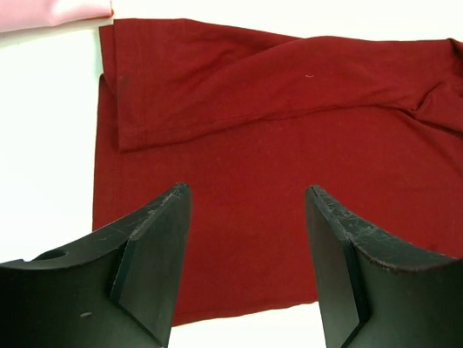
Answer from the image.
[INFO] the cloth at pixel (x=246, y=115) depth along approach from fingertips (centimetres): 18.5
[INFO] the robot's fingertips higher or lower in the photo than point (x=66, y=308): higher
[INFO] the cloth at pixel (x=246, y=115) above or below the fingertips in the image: above
